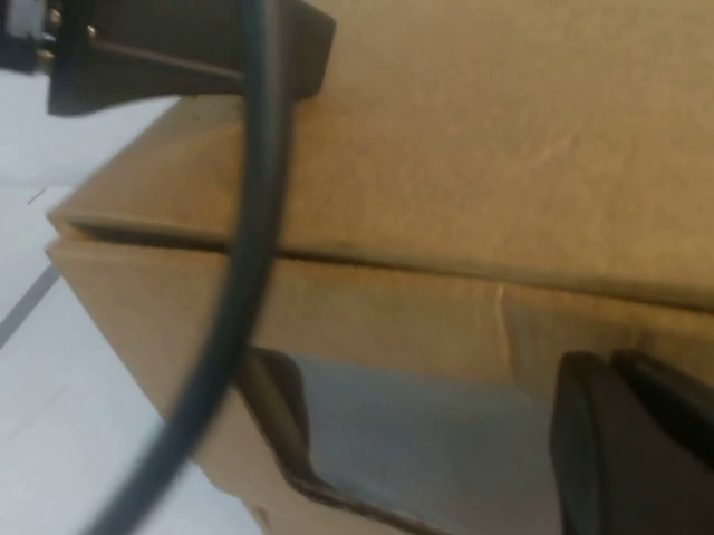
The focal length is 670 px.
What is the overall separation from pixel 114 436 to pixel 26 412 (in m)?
0.11

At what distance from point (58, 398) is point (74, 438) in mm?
61

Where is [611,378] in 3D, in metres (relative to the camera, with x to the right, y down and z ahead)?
(0.037, 0.015, 0.096)

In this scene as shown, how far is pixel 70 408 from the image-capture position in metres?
0.57

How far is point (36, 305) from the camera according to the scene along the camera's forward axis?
71.9cm

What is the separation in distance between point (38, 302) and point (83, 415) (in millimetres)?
217

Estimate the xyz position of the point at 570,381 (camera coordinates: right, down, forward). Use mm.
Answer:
(34, 16, 104)

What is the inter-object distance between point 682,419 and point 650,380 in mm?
18

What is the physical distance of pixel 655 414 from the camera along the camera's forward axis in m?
0.08

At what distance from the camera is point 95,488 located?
19.28 inches

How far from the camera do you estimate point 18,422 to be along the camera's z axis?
57.5cm

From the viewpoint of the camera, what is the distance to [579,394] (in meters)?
0.10

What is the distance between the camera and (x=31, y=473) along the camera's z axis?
52.1cm

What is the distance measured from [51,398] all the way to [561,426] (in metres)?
0.56

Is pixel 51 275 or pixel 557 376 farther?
pixel 51 275

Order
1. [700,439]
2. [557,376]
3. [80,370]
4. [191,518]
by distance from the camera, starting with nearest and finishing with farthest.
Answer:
[700,439] < [557,376] < [191,518] < [80,370]

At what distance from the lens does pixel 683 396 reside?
90 mm

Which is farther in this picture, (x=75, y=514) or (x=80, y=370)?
(x=80, y=370)

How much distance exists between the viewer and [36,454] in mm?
537

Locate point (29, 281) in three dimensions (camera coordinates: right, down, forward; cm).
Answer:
(-35.8, 0.7, 76.4)

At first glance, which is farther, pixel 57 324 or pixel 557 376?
pixel 57 324

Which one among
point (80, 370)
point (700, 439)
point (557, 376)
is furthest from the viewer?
point (80, 370)
